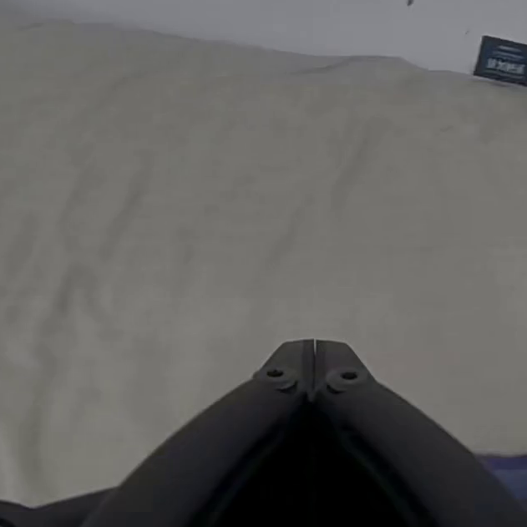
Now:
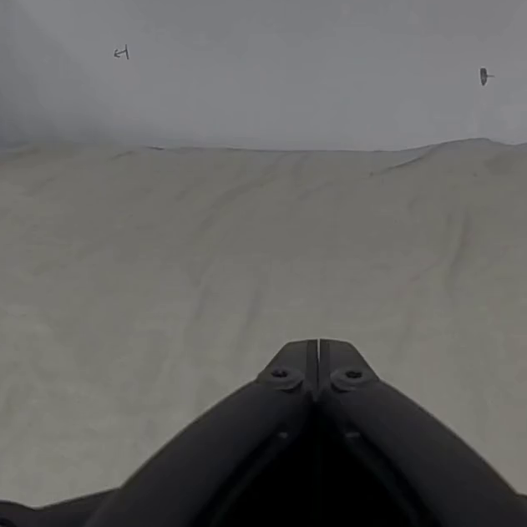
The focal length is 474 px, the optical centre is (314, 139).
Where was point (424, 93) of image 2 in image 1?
[347, 4]
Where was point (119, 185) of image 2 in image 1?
[18, 57]
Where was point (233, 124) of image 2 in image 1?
[147, 6]
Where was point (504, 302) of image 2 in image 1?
[392, 223]
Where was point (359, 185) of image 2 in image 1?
[264, 84]
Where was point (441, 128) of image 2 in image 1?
[358, 41]
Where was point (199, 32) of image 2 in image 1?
out of view
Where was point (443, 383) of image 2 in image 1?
[316, 297]
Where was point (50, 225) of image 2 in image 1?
out of view
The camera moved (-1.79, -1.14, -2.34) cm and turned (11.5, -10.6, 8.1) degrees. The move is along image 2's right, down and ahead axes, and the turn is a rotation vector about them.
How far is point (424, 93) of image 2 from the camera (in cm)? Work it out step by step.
Match in image 1: (347, 4)
Lens distortion: small
With the camera's turn undone = (347, 4) rotated by (-11.5, 10.6, -8.1) degrees = (422, 91)
Parallax in x = 422 - 424 = -2 px, too small to triangulate
Estimated depth: about 120.0 cm
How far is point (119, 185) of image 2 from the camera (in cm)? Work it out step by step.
Match in image 1: (18, 57)
Lens distortion: too large to triangulate
Estimated depth: about 90.2 cm
